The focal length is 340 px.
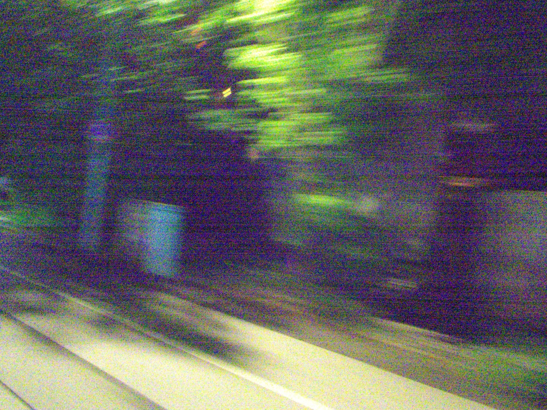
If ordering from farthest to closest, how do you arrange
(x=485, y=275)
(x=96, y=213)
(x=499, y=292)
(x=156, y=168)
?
1. (x=156, y=168)
2. (x=96, y=213)
3. (x=485, y=275)
4. (x=499, y=292)

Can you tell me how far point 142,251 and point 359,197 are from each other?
11146mm

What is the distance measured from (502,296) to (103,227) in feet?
24.1

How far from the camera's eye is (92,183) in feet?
27.7

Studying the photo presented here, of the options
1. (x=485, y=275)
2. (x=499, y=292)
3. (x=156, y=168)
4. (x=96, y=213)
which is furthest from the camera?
(x=156, y=168)

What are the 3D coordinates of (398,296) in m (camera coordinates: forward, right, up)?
(7.06, 2.56, -1.81)

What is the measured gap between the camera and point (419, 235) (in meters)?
13.7

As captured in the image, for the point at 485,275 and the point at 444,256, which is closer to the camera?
the point at 485,275

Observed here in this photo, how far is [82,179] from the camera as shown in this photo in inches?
269

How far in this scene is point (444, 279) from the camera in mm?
6937

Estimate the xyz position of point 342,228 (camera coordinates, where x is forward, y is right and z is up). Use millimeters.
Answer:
(5216, 1041, -349)

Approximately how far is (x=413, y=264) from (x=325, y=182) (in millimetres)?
8914

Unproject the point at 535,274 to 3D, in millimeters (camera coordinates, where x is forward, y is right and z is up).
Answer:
(4257, 3192, -813)

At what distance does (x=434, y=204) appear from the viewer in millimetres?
13561

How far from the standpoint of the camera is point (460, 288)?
686 cm

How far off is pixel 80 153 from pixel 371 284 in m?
6.11

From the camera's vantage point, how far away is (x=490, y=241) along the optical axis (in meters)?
5.93

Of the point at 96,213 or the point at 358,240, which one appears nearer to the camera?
the point at 358,240

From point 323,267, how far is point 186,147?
6211mm

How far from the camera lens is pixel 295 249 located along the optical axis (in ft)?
18.3

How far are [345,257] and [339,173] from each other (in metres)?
1.36

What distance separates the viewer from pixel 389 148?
869 cm
